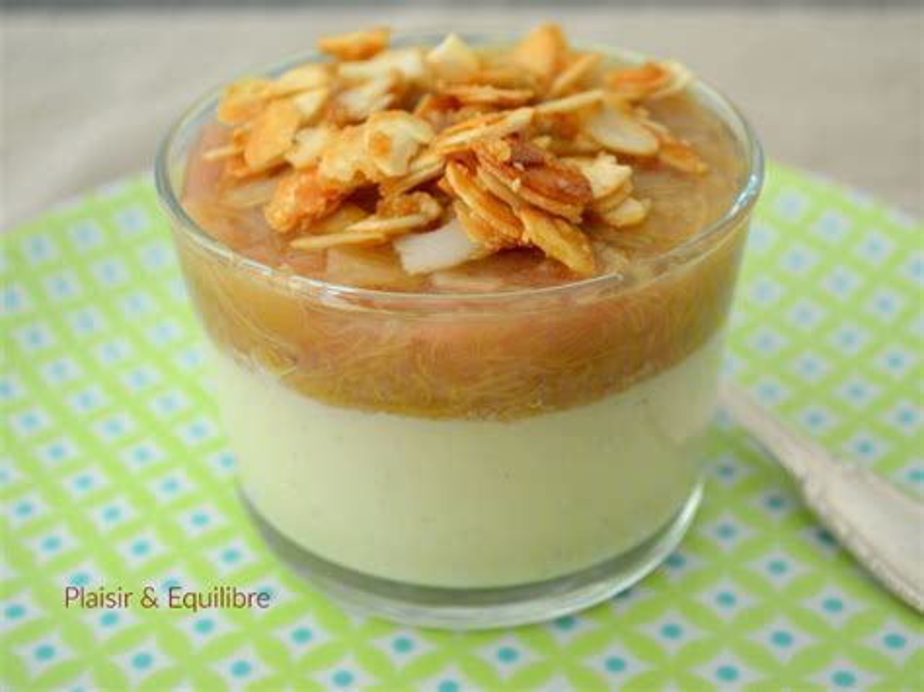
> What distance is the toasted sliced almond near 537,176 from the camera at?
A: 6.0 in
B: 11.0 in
B
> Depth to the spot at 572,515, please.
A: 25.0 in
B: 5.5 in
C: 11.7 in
C
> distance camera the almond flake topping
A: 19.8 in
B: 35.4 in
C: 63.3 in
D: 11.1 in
D
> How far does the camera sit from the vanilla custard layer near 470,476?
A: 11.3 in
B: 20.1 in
A
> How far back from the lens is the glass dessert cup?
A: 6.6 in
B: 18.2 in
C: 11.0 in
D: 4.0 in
C
